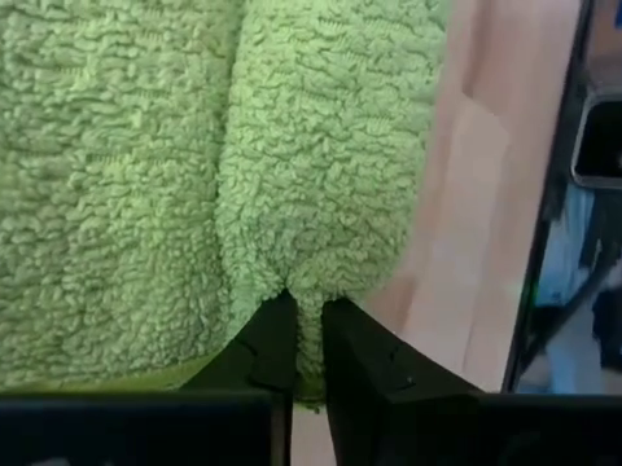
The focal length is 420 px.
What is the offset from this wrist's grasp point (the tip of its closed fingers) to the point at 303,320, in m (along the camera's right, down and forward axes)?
(-0.002, -0.001, -0.018)

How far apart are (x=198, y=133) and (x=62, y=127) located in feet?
0.09

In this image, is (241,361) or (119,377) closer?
(241,361)

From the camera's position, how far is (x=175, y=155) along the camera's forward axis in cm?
9.3

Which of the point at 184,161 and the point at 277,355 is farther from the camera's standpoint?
the point at 184,161

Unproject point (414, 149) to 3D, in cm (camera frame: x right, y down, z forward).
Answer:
(2.4, -2.0, 10.1)

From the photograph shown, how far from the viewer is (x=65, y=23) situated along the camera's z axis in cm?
7.9

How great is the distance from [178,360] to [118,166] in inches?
1.87

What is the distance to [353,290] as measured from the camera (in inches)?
3.82

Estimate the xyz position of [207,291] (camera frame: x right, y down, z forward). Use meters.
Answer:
(-0.025, 0.014, 0.100)

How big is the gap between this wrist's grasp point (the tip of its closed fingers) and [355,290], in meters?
0.02

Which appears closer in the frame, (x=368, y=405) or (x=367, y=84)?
(x=368, y=405)

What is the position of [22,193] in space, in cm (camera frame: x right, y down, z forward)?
(-5.6, -0.8, 7.7)

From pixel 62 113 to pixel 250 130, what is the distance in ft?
0.13

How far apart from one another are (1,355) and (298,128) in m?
0.08

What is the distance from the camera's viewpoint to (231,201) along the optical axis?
9.7 cm

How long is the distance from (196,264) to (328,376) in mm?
40

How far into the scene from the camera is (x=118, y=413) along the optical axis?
0.03 meters

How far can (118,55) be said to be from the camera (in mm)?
84

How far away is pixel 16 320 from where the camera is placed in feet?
0.26

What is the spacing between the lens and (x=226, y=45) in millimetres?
98

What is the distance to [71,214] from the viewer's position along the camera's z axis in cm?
8.2

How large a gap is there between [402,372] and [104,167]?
0.07 metres
